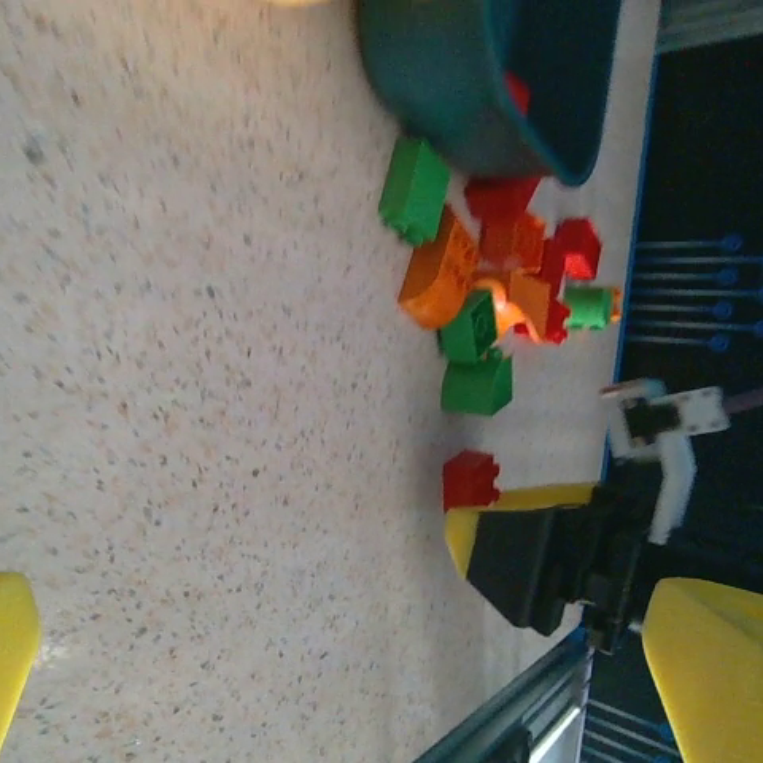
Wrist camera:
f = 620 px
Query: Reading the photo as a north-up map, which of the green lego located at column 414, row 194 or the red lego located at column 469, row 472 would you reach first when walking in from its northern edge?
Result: the green lego
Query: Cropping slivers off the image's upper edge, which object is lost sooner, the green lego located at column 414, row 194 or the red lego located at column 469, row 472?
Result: the green lego
